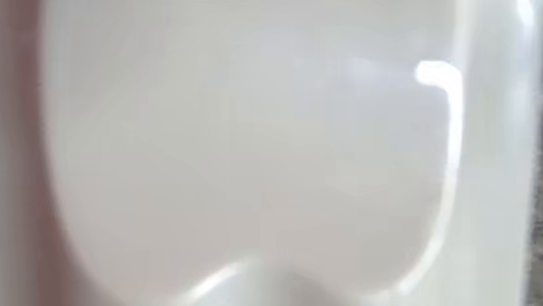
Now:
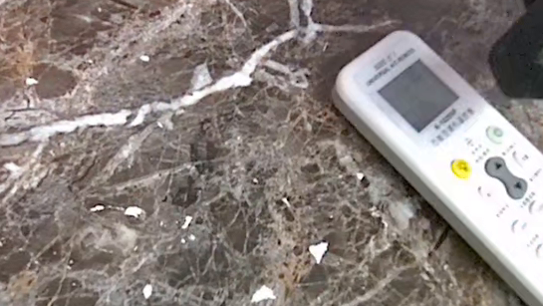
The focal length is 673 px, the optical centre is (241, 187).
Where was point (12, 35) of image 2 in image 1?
out of view
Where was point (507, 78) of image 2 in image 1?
moved
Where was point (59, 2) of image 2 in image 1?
out of view
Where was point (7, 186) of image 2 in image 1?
out of view
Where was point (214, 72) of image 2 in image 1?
out of view
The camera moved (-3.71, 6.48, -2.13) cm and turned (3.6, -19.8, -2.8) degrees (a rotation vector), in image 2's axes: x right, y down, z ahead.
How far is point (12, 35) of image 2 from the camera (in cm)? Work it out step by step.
Same point in image 1: out of view, so can't triangulate
Estimated depth ≈ 26.9 cm
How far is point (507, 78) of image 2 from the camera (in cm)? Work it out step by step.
Same point in image 1: it moved, so can't triangulate
Estimated depth ≈ 20.1 cm
